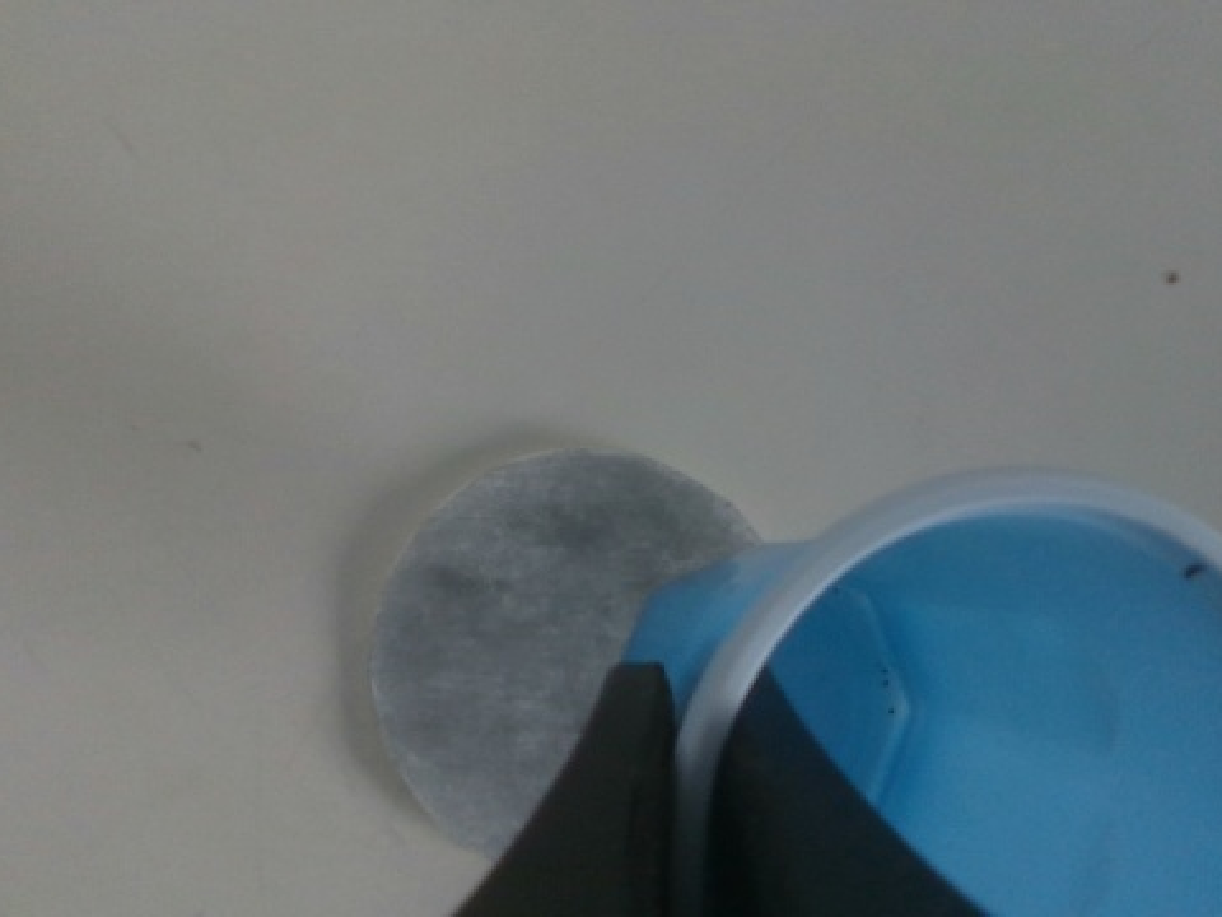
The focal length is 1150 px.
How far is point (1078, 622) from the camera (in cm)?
17.1
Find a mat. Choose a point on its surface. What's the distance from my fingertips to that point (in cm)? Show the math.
Where the fingertips would meet: pixel (699, 759), depth ≈ 11.9 cm
Mat: pixel (507, 625), depth ≈ 24.3 cm
Forward = object depth - fingertip depth = 24.3 - 11.9 = 12.4 cm
Right of the fingertips ≈ -3.6 cm
Down from the fingertips ≈ 0.4 cm
Straight-line distance = √(forward² + right² + down²) = √(12.4² + (-3.6)² + 0.4²) = 12.9 cm
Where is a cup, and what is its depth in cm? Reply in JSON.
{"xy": [1070, 689], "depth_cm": 17.0}
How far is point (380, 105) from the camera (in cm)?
25.2
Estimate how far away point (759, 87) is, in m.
0.271
